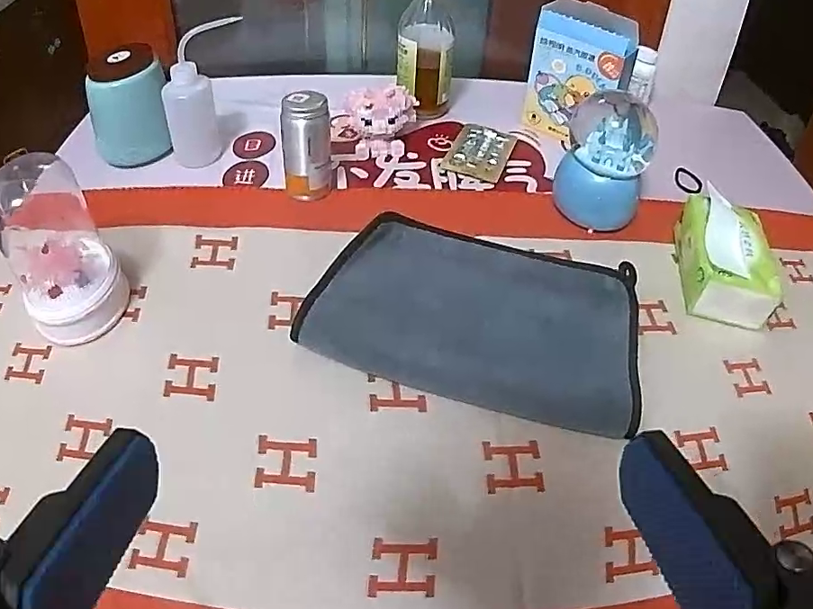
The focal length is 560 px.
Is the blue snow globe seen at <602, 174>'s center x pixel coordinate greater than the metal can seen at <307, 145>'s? Yes.
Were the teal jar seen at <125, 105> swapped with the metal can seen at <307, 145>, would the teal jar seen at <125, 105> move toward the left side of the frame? No.
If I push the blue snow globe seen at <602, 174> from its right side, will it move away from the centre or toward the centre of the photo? Toward the centre.
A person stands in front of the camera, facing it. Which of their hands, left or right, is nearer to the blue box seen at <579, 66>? Left.
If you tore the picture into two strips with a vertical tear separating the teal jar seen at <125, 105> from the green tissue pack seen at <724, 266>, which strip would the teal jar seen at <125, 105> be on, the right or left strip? Left.
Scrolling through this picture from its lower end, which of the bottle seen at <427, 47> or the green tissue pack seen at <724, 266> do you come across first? The green tissue pack.
